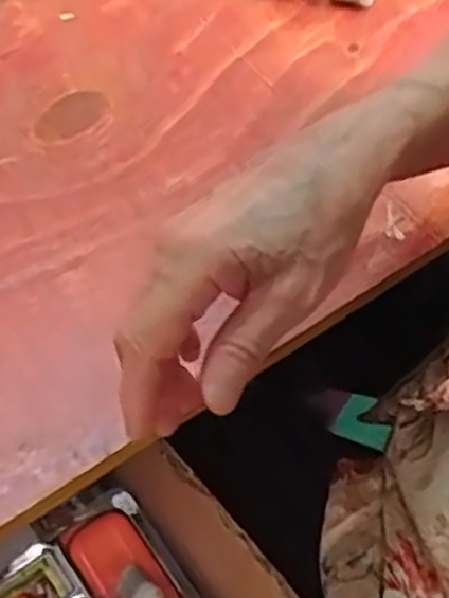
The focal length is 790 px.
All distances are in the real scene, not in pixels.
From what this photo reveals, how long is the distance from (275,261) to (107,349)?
12.9cm

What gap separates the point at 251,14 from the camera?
0.540m

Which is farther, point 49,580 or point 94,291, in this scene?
point 49,580

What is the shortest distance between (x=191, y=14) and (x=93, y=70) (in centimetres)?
8.2

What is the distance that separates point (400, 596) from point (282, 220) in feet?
0.755

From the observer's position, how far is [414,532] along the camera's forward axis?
43.1 cm

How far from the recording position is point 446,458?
406 millimetres

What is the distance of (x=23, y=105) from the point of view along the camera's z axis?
471mm

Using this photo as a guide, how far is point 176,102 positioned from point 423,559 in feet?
0.979

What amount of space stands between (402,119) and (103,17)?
29.3 centimetres

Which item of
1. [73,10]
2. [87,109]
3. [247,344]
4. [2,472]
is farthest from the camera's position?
[73,10]

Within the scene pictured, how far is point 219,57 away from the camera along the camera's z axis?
0.506m

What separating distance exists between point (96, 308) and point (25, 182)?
0.320ft

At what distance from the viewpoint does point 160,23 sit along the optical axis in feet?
1.720

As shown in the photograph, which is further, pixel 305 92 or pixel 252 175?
pixel 305 92

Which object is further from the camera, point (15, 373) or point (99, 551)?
point (99, 551)

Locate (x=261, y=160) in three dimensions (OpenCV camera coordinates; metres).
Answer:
(0.014, -0.052, 0.296)

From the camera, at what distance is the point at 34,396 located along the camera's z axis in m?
0.360

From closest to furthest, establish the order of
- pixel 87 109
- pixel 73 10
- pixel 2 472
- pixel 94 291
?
pixel 2 472
pixel 94 291
pixel 87 109
pixel 73 10

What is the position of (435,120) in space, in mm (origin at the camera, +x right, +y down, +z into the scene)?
(84, -71, 316)

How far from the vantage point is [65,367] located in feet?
1.213

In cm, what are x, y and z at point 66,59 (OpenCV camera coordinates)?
(-9.9, -14.9, 50.1)

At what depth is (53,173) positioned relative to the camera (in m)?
0.443
